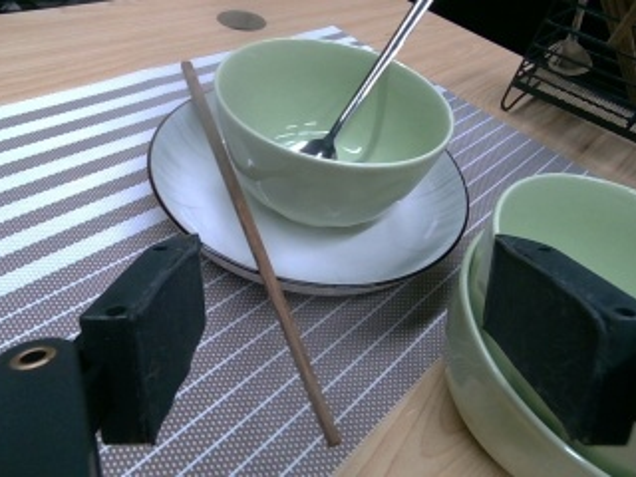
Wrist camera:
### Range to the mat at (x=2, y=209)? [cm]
22.1 centimeters

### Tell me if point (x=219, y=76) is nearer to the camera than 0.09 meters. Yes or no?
no

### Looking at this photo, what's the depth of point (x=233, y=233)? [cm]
23.2 centimeters

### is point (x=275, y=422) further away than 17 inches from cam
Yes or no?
no

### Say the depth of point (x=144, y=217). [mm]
235 millimeters

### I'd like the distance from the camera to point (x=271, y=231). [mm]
235 millimeters

